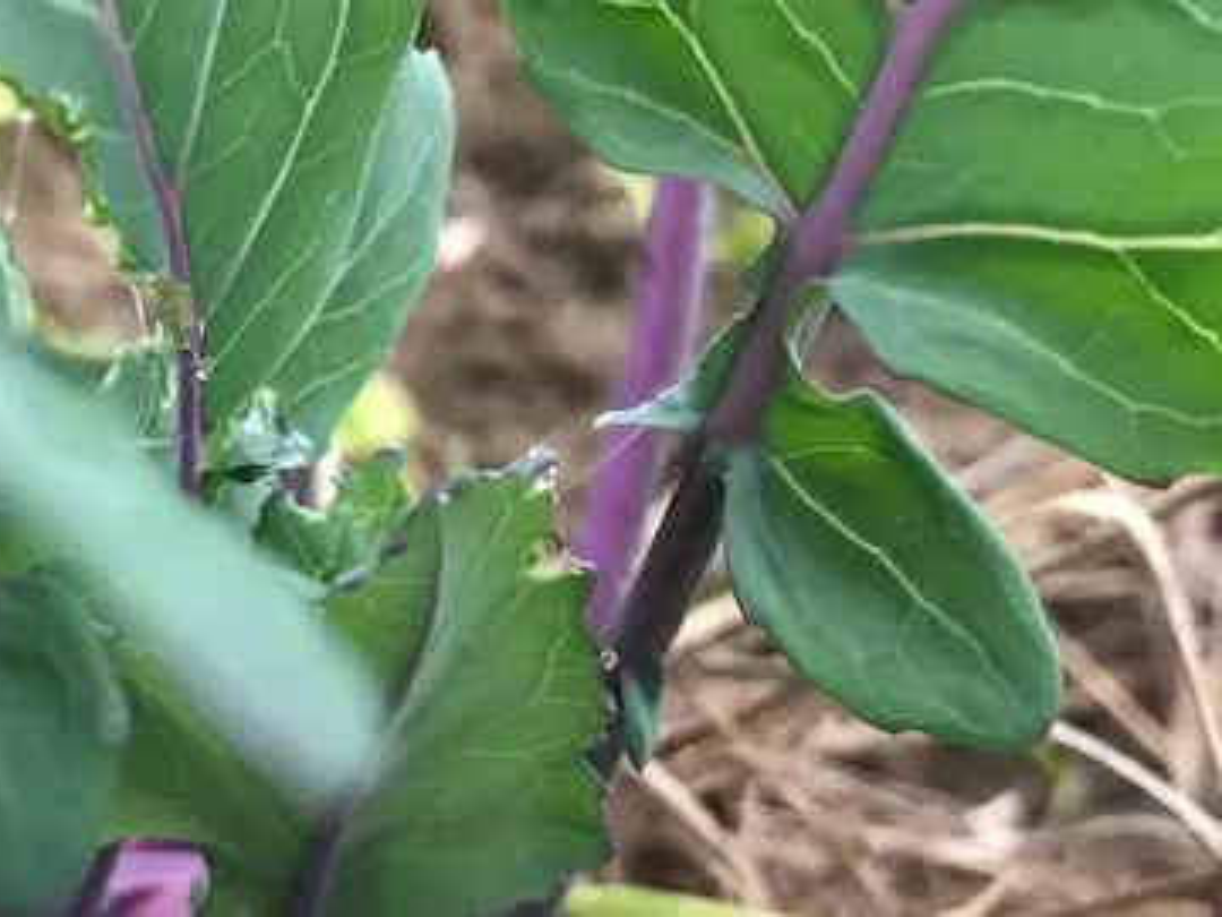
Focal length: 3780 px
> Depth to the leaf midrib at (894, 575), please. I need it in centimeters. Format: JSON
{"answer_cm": 50.8}
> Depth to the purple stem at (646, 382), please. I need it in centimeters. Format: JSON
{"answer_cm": 64.1}
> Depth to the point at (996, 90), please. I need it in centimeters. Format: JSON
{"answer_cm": 49.0}
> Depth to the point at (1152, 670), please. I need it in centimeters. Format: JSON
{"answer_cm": 83.6}
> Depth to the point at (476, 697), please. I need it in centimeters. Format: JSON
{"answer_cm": 49.1}
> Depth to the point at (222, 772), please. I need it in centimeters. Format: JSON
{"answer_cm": 50.1}
